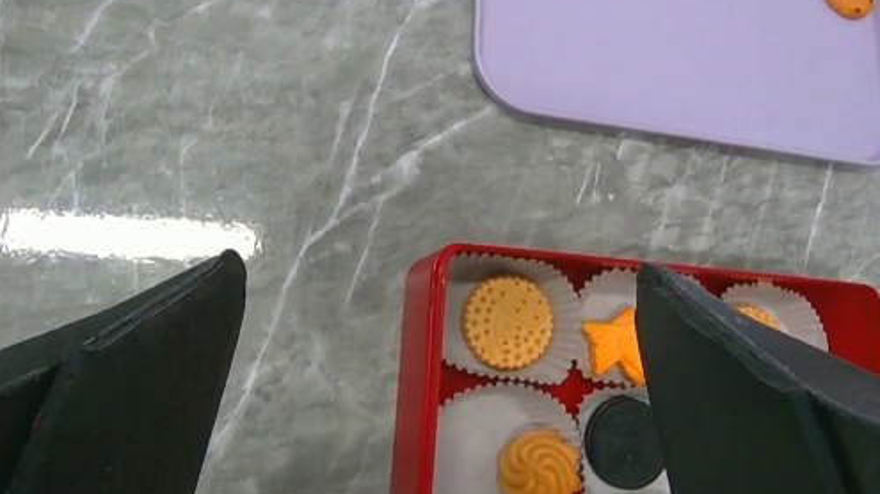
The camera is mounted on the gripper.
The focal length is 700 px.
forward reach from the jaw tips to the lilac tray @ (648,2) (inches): 11.5
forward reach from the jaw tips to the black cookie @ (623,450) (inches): 1.8
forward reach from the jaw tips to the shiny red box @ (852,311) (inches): 4.5
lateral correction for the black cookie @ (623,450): right
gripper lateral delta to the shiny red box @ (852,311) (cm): right: 21.9
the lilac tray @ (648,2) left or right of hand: right
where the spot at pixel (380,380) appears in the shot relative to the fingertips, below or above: below
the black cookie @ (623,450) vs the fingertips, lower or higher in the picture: lower
